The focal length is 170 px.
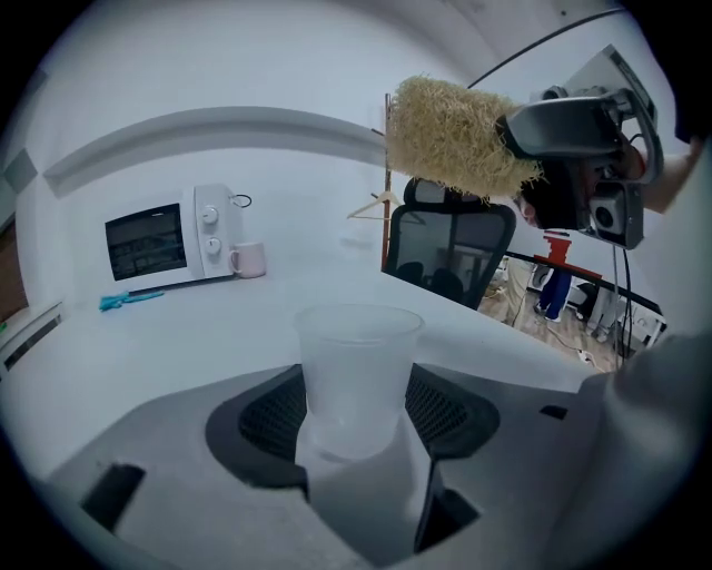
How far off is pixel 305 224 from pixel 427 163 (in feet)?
3.015

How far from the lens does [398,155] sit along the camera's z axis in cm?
8.4

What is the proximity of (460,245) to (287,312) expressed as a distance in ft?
1.887

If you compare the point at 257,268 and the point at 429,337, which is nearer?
the point at 429,337

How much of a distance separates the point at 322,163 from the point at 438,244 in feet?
2.557

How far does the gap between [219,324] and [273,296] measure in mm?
118

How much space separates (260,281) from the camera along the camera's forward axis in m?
0.399

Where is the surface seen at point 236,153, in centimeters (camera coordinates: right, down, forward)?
(-60.6, -65.7, 61.4)

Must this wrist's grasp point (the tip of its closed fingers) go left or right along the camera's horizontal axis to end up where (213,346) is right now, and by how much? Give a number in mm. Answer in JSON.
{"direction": "left", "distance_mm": 182}

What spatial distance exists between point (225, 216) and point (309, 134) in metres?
0.789

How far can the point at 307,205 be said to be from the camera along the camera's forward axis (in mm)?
873

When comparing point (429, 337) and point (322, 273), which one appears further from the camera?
point (322, 273)

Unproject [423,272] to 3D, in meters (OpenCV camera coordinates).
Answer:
(0.266, -0.042, 0.641)

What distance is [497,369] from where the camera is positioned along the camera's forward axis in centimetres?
14.0

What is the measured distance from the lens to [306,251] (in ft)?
3.105

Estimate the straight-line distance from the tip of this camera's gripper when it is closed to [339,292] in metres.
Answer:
0.239

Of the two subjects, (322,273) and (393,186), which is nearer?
(322,273)

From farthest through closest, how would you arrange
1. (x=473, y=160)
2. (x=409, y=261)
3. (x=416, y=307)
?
(x=409, y=261) → (x=416, y=307) → (x=473, y=160)

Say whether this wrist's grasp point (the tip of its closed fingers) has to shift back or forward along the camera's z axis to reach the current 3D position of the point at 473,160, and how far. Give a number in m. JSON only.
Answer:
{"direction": "back", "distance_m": 0.043}

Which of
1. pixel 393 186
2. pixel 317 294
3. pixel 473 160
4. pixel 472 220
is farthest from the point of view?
pixel 393 186

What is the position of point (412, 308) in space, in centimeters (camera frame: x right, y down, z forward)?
(9.6, 4.5, 27.8)

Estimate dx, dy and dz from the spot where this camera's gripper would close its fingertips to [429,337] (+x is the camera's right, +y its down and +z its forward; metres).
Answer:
(0.087, 0.017, 0.090)

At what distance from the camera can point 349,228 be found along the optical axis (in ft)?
3.417

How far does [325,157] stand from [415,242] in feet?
2.343

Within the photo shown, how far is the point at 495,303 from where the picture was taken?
171.0 cm

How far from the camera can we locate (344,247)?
1062 millimetres

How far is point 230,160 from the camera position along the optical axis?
614 mm
